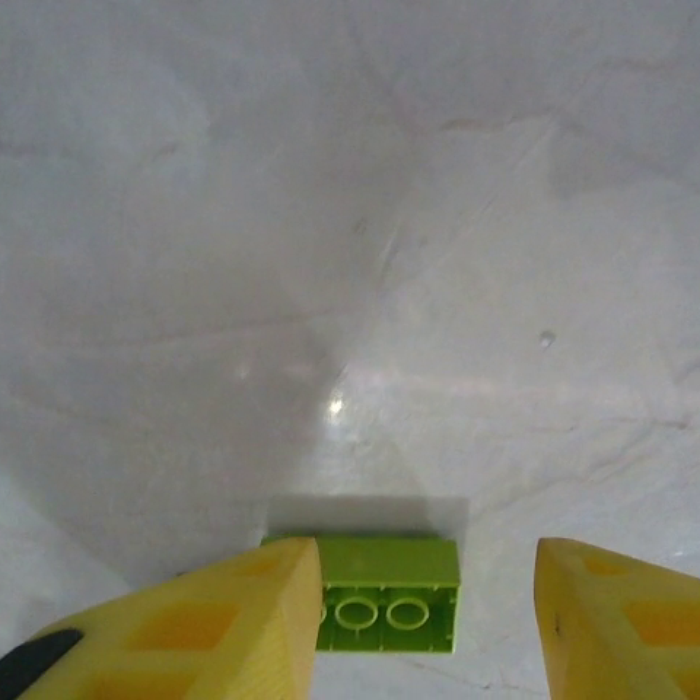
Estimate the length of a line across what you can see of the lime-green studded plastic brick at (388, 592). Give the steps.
Physical size: about 3.8 cm
Endpoints: (388, 535), (388, 652)
Size in the image = 652 - 535 = 117 px
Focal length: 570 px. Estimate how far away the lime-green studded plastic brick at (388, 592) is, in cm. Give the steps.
Distance = focal length * physical size / size in the image = 570 * 3.8 / 117 = 18.5 cm
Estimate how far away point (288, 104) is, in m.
0.136
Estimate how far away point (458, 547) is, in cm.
19.5
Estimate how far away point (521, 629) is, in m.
0.213
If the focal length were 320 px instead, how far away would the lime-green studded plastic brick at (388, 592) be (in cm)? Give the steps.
Distance = focal length * physical size / size in the image = 320 * 3.8 / 117 = 10.4 cm
